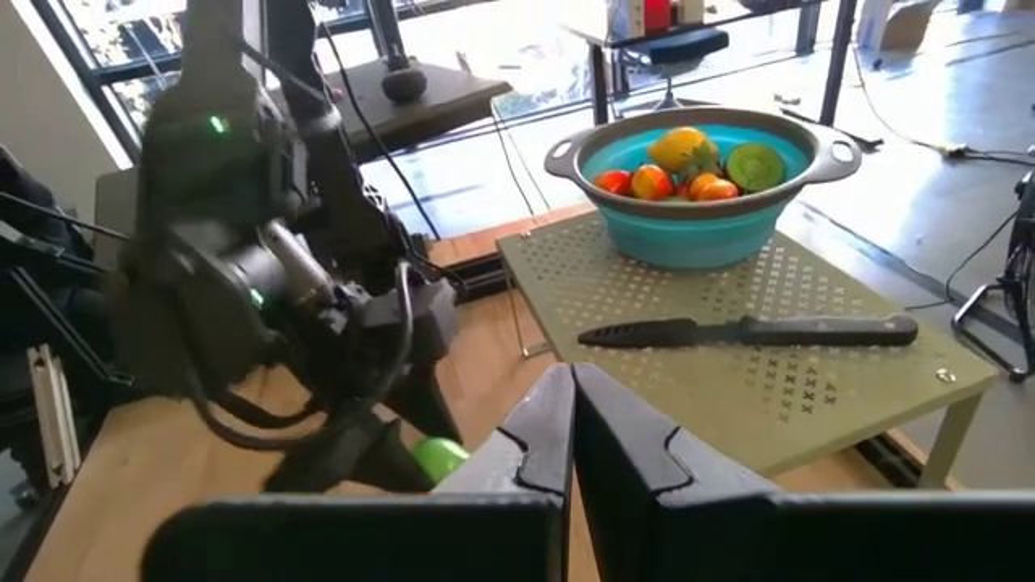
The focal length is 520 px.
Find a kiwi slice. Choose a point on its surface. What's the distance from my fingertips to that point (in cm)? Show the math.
Where the fingertips would meet: pixel (578, 379), depth: about 10.9 cm
Kiwi slice: pixel (752, 162), depth: about 44.3 cm
Ahead = object depth - fingertip depth = 44.3 - 10.9 = 33.4 cm
Right of the fingertips: about 18.1 cm
Down from the fingertips: about -12.7 cm
Straight-line distance = sqrt(ahead^2 + right^2 + down^2) = sqrt(33.4^2 + 18.1^2 + (-12.7)^2) = 40.1 cm
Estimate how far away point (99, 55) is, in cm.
301.2
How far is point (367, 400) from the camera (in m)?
0.307
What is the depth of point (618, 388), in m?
0.090
